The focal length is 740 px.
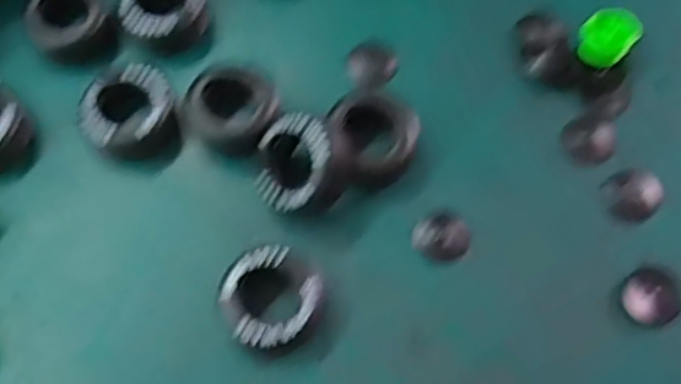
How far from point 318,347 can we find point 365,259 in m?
0.051

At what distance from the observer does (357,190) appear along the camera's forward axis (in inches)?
15.57

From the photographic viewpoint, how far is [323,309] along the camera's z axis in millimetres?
373

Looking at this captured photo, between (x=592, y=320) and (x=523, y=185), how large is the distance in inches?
3.01

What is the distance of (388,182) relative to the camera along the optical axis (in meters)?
0.395

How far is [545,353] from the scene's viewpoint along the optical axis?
0.358m

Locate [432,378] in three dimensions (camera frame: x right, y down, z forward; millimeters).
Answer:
(45, 91, 359)

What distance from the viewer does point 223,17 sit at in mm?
446

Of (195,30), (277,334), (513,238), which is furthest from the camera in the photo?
(195,30)

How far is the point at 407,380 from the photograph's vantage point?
35.9 cm

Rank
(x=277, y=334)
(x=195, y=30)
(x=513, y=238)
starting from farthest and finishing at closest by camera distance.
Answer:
(x=195, y=30) → (x=513, y=238) → (x=277, y=334)

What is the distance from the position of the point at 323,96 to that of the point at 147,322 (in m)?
0.151

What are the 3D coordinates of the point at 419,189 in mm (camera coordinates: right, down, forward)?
(42, -1, 395)

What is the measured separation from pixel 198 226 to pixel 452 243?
0.133 m

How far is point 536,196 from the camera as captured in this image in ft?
1.274

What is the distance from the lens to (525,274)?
1.220ft

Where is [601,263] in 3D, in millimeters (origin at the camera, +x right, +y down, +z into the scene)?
(133, 36, 376)

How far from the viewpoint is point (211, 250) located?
0.385 meters

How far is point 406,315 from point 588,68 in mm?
174

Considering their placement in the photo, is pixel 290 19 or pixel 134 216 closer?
pixel 134 216

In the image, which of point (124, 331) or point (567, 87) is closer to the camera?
point (124, 331)

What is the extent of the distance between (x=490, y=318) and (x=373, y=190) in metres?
0.090

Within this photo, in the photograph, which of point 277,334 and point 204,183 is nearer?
point 277,334
